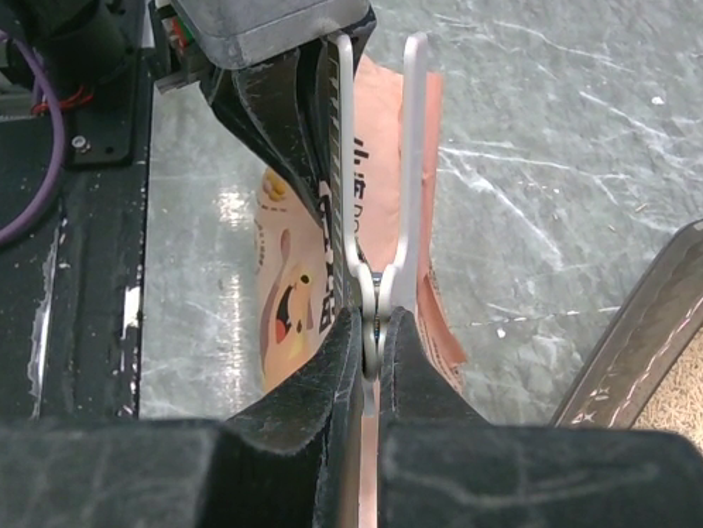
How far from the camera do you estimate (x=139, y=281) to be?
1.375ft

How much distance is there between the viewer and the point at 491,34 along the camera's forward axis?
491 mm

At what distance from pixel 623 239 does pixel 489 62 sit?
0.194 m

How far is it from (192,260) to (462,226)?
8.07 inches

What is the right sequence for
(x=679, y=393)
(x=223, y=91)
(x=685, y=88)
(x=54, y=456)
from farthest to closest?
(x=685, y=88) → (x=679, y=393) → (x=223, y=91) → (x=54, y=456)

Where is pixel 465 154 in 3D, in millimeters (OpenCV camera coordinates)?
(93, -90, 448)

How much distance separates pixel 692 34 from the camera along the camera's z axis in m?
0.486

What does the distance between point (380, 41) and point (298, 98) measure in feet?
1.047

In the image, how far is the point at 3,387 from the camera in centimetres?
39.0

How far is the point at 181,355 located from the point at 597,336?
11.72 inches

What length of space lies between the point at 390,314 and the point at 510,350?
27.6cm

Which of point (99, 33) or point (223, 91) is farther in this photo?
point (99, 33)

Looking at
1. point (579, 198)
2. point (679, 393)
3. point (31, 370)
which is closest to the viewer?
point (679, 393)

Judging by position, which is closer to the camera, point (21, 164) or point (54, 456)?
point (54, 456)

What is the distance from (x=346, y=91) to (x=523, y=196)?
0.324 metres

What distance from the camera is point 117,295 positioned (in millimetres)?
415

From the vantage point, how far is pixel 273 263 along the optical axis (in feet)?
1.083

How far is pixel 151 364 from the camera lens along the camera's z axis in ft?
1.301

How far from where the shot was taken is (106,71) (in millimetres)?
460

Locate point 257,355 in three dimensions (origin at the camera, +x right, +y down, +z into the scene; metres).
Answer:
(-0.065, 0.064, 0.397)

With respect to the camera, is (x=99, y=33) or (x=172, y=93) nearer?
(x=99, y=33)

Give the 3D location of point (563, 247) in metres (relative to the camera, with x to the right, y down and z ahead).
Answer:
(0.164, -0.013, 0.416)

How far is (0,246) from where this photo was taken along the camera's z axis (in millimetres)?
428
